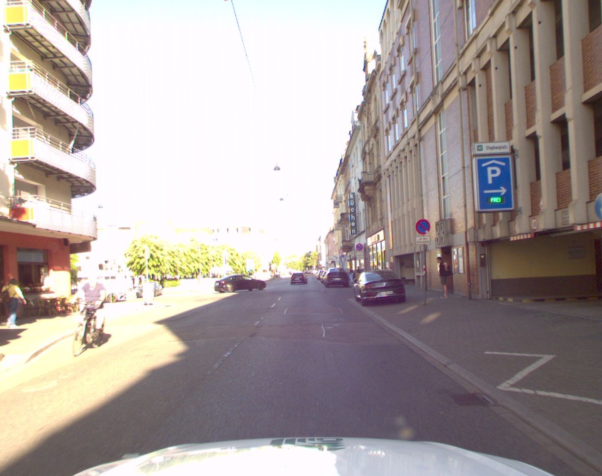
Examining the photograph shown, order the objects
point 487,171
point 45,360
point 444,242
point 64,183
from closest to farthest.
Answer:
1. point 45,360
2. point 487,171
3. point 444,242
4. point 64,183

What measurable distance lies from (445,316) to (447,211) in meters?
8.93

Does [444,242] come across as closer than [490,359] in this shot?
No

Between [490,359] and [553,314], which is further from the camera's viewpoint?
[553,314]

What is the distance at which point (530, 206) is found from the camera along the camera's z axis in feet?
42.3

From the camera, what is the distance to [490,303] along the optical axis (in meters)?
15.0

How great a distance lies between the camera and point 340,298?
78.0 ft

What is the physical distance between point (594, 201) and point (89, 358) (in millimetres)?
11322

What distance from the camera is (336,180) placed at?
258 ft

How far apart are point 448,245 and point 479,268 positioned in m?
2.74

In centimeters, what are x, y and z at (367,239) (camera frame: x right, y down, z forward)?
(673, 23, 4544)

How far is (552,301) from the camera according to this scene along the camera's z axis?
13825 millimetres

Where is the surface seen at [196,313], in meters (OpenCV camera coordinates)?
(-4.33, 3.14, 18.36)

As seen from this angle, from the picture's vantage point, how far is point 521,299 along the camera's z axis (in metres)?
14.5

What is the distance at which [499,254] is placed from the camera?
16941 millimetres

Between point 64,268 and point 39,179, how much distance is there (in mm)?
4599

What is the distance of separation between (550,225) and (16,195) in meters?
20.9

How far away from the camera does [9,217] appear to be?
18724mm

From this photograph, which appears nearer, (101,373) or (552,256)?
(101,373)

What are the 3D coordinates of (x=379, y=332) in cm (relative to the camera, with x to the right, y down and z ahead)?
(195, 234, 1103)

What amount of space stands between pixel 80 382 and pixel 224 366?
2.24m

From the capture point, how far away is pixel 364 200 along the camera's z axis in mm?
41883

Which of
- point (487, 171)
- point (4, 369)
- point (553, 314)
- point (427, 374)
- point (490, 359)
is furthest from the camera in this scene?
point (487, 171)
